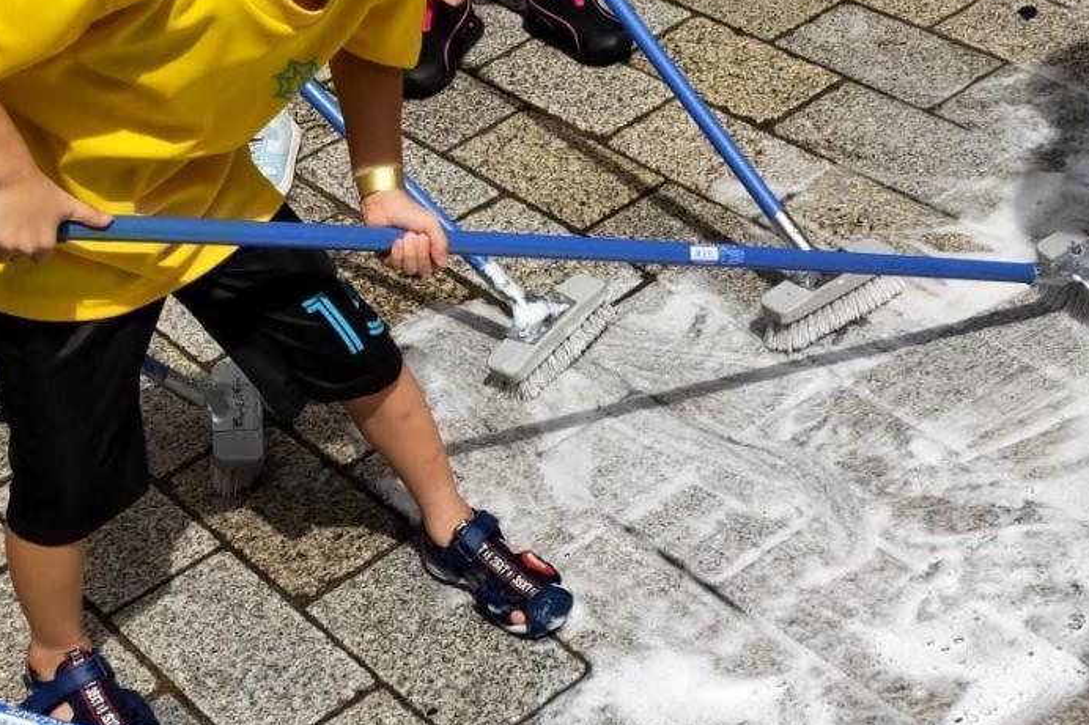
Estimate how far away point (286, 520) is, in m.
3.027
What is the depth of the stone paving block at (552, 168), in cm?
369.3
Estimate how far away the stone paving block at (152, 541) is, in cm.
300.4
